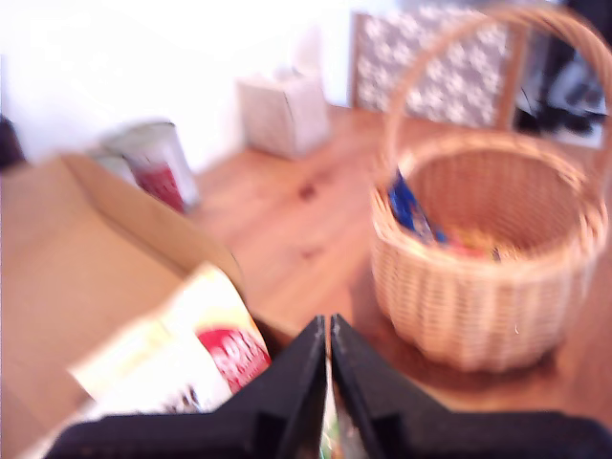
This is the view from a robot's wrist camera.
3D dist point x=285, y=147 to point x=326, y=288: 13 in
more remote of point x=565, y=292 and point x=518, y=77: Point x=518, y=77
lens-to-point x=326, y=288 distance: 19 in
camera proximity point x=285, y=147 vs point x=175, y=347: Point x=175, y=347
viewer distance to point x=10, y=256: 15 in
